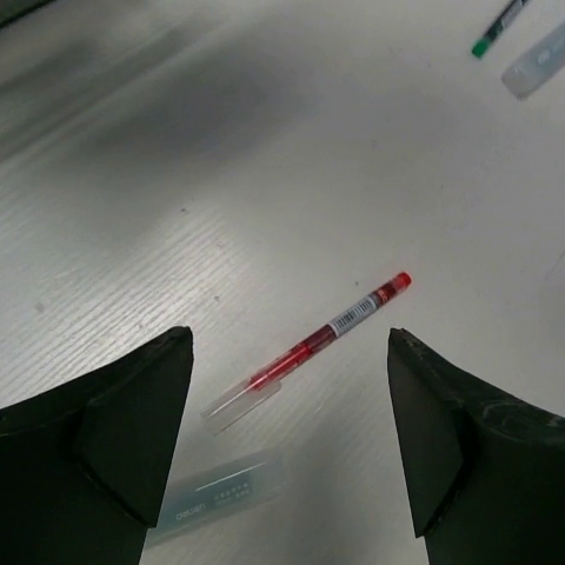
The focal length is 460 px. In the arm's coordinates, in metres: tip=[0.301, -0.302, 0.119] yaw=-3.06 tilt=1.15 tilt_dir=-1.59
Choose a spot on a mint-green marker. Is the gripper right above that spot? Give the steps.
Mint-green marker: at (213, 487)
Going straight down, the gripper lands at: (250, 366)
Gap right in the image ≈ -0.016 m
Gap up in the image ≈ -0.062 m
Image right, in the arm's axes = (cos(yaw), sin(yaw)) = (cos(-3.06), sin(-3.06)) = (-0.997, -0.082)
Image up, in the arm's axes = (-sin(yaw), cos(yaw)) = (0.082, -0.997)
Move = gap right × image right + gap up × image up = -0.016 × (-0.997, -0.082) + (-0.062) × (0.082, -0.997) = (0.011, 0.063) m
New position = tip + move = (0.301, -0.302) + (0.011, 0.063) = (0.312, -0.239) m
Distance to move = √(0.011² + 0.063²) = 0.064 m
Lined up (within 0.02 m)? 0.064 ≥ 0.02, so no
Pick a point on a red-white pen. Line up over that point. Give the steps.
Red-white pen: at (337, 331)
Going straight down, the gripper lands at: (250, 366)
Gap right in the image ≈ 0.047 m
Gap up in the image ≈ 0.019 m
Image right, in the arm's axes = (cos(yaw), sin(yaw)) = (cos(-3.06), sin(-3.06)) = (-0.997, -0.082)
Image up, in the arm's axes = (-sin(yaw), cos(yaw)) = (0.082, -0.997)
Move = gap right × image right + gap up × image up = 0.047 × (-0.997, -0.082) + 0.019 × (0.082, -0.997) = (-0.045, -0.023) m
New position = tip + move = (0.301, -0.302) + (-0.045, -0.023) = (0.256, -0.325) m
Distance to move = √((-0.045)² + (-0.023)²) = 0.051 m
Lined up before moving (within 0.02 m)? 0.051 ≥ 0.02, so no
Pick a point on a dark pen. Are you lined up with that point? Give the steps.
Dark pen: at (500, 26)
Going straight down, the gripper lands at: (250, 366)
Gap right in the image ≈ 0.175 m
Gap up in the image ≈ 0.250 m
Image right, in the arm's axes = (cos(yaw), sin(yaw)) = (cos(-3.06), sin(-3.06)) = (-0.997, -0.082)
Image up, in the arm's axes = (-sin(yaw), cos(yaw)) = (0.082, -0.997)
Move = gap right × image right + gap up × image up = 0.175 × (-0.997, -0.082) + 0.250 × (0.082, -0.997) = (-0.154, -0.264) m
New position = tip + move = (0.301, -0.302) + (-0.154, -0.264) = (0.147, -0.566) m
Distance to move = √((-0.154)² + (-0.264)²) = 0.306 m
Lined up (within 0.02 m)? 0.306 ≥ 0.02, so no
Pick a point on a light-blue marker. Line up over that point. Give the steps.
Light-blue marker: at (557, 48)
Going straight down, the gripper lands at: (250, 366)
Gap right in the image ≈ 0.218 m
Gap up in the image ≈ 0.235 m
Image right, in the arm's axes = (cos(yaw), sin(yaw)) = (cos(-3.06), sin(-3.06)) = (-0.997, -0.082)
Image up, in the arm's axes = (-sin(yaw), cos(yaw)) = (0.082, -0.997)
Move = gap right × image right + gap up × image up = 0.218 × (-0.997, -0.082) + 0.235 × (0.082, -0.997) = (-0.198, -0.252) m
New position = tip + move = (0.301, -0.302) + (-0.198, -0.252) = (0.103, -0.554) m
Distance to move = √((-0.198)² + (-0.252)²) = 0.320 m
Lined up before moving (within 0.02 m)? 0.320 ≥ 0.02, so no
